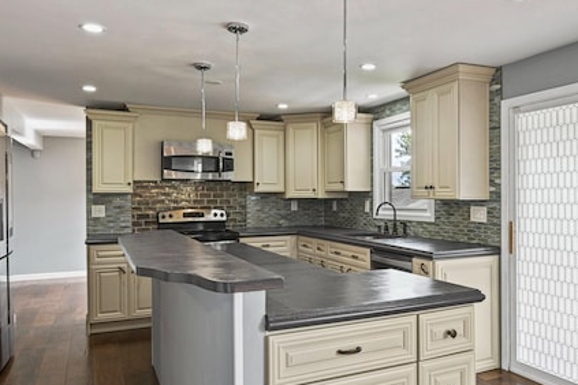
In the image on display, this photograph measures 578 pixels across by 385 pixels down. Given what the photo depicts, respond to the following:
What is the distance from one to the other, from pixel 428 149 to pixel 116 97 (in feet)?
10.3

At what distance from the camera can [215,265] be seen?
202 cm

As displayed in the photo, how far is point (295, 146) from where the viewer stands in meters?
5.99

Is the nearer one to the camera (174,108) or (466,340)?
(466,340)

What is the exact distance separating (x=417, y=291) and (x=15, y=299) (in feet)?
21.4

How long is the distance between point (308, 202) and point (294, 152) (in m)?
0.85

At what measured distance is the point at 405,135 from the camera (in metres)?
5.13

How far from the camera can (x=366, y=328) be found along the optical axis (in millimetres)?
1831

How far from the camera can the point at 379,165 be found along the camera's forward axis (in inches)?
215

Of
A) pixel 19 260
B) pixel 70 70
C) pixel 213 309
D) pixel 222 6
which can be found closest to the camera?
pixel 213 309

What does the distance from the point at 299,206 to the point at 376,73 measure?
2834 mm

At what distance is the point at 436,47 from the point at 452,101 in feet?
2.11

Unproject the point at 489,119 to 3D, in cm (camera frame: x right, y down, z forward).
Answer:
(162, -59, 383)

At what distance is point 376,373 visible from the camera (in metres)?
1.85

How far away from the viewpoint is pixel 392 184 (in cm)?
532

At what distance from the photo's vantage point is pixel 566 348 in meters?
3.23

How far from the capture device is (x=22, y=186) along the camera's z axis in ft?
28.1

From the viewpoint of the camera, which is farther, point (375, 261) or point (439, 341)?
point (375, 261)

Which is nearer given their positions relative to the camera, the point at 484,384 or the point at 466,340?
the point at 466,340

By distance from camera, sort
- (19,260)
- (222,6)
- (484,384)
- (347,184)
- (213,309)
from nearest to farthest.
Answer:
(213,309)
(222,6)
(484,384)
(347,184)
(19,260)

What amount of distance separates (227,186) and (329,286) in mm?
4146

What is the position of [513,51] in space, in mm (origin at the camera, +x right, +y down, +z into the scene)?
(1568, -990, 3301)

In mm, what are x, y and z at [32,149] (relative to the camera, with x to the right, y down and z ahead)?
(-4214, -712, 8578)
